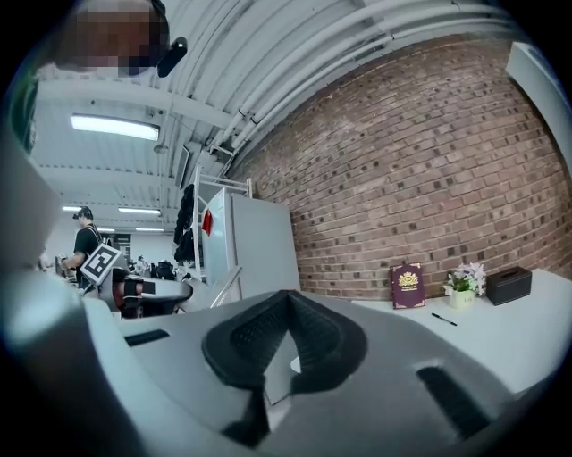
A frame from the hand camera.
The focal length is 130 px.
I'm trying to figure out if the spot at pixel (283, 228) or the spot at pixel (274, 119) is closer to the camera. Which?
=> the spot at pixel (283, 228)
Seen from the camera, which is farther off, the spot at pixel (374, 121) or the spot at pixel (340, 116)?
=> the spot at pixel (340, 116)
I want to know how far the spot at pixel (341, 293) is from the camera.
=> roughly 82.3 cm
